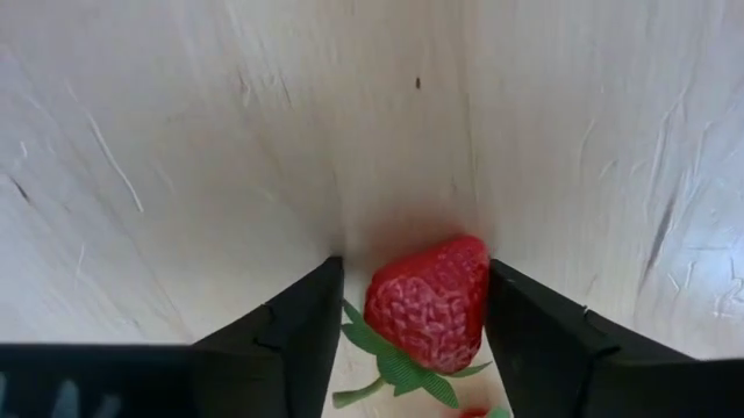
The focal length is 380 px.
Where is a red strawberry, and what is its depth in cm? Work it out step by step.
Location: (427, 289)
Opposite edges: (366, 294), (483, 308)
Size in the image = √((483 - 366)² + (308 - 294)²) = 118 px
Physical size ≈ 3.0 cm
Depth = focal length · physical size / size in the image = 380 · 3.0 / 118 = 9.7 cm
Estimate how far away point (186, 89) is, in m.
0.077
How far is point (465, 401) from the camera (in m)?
0.133
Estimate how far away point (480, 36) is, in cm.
7.6
